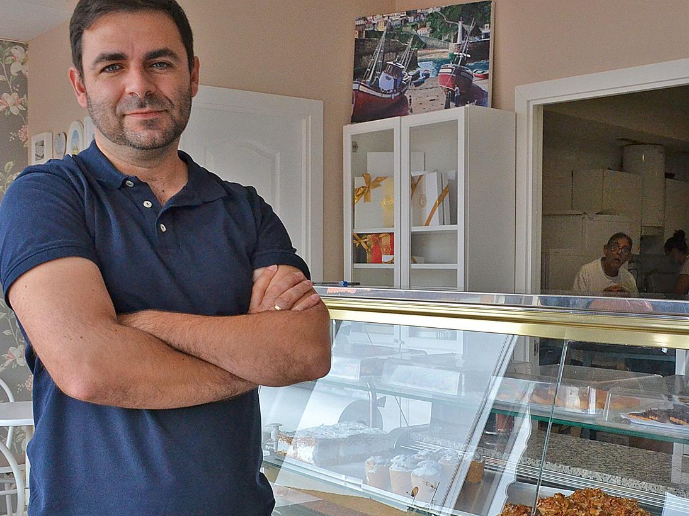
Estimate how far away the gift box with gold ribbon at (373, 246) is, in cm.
496.1
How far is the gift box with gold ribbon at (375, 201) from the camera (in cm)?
497.7
